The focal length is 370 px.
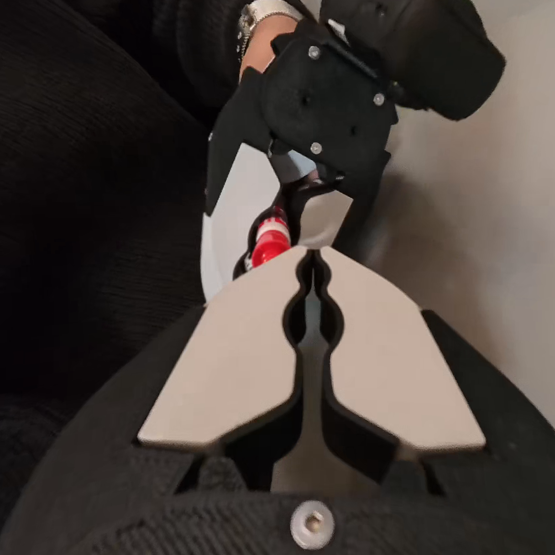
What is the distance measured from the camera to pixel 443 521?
0.163 feet

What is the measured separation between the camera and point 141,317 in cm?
26.7

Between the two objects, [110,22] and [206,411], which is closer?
[206,411]

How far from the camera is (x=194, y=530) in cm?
5.2

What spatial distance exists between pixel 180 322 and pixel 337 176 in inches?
5.43

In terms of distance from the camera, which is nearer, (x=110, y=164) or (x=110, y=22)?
(x=110, y=164)

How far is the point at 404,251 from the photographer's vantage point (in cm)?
21.0

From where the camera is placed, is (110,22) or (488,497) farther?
(110,22)

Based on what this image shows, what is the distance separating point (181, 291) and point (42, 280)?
0.084 metres

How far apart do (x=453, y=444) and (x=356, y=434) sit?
0.017 meters

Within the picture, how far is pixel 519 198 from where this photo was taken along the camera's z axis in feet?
0.572

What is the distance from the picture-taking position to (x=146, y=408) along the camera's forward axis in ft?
0.243

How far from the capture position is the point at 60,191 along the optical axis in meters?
0.245

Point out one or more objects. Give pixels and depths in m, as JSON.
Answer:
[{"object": "silver wristband", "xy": [266, 10], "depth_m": 0.224}, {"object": "red marker", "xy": [268, 245], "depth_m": 0.172}]

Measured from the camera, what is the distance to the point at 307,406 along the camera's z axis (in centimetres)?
21.3

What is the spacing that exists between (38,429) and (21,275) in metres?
0.087

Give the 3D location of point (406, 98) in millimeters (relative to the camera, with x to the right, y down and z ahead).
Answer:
(65, -88, 173)

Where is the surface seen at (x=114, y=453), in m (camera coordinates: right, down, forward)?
(-0.027, 0.030, 0.067)
